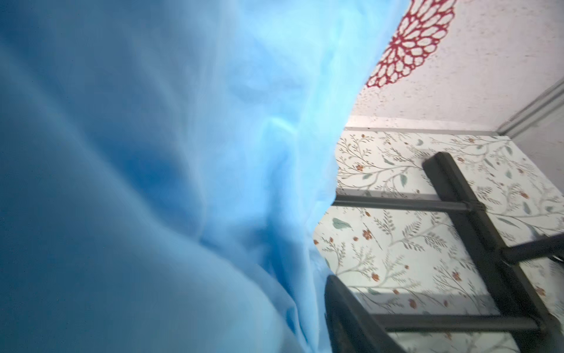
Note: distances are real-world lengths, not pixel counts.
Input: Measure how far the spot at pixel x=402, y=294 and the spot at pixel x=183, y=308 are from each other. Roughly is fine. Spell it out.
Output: Thirty-two centimetres.
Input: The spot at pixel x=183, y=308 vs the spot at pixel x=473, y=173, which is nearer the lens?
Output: The spot at pixel x=183, y=308.
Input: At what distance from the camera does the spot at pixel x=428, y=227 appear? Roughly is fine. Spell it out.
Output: Thirty-three centimetres.
